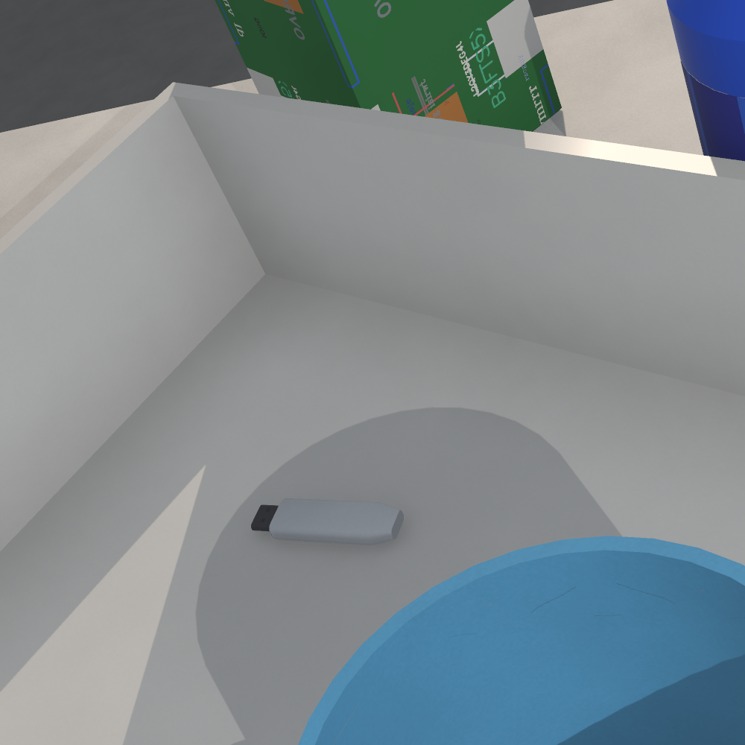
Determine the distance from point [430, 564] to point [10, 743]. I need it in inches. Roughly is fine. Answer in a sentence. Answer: Point [10, 743] lies at a distance from point [430, 564] of about 5 in.
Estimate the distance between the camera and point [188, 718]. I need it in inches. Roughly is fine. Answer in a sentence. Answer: The camera sees point [188, 718] at a depth of 14 in.
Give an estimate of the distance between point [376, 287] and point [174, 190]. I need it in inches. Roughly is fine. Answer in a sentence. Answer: Point [376, 287] and point [174, 190] sit about 3 in from each other.
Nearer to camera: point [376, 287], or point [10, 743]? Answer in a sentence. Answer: Between point [376, 287] and point [10, 743], the one closer to the camera is point [10, 743].
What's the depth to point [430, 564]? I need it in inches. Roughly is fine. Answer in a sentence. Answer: The camera's distance to point [430, 564] comes out to 14 in.
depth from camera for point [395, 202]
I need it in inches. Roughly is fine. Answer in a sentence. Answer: Judging by eye, point [395, 202] is 16 in from the camera.
